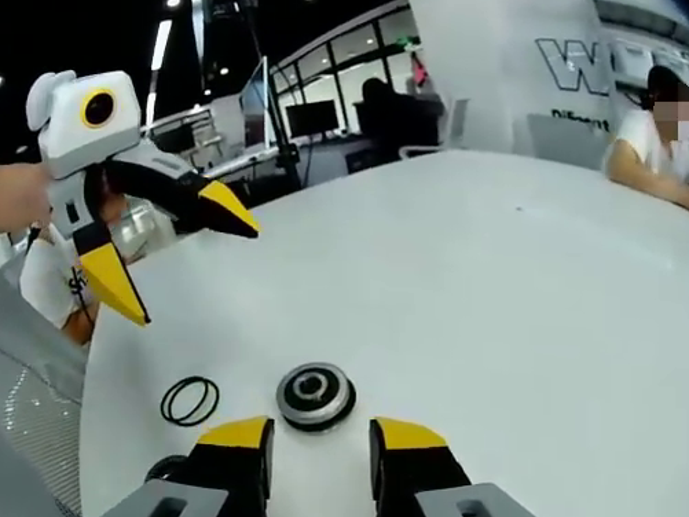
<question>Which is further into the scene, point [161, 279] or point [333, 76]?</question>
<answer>point [333, 76]</answer>
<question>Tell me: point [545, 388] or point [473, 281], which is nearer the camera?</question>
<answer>point [545, 388]</answer>
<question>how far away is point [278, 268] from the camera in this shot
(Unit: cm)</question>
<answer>~33.1 cm</answer>
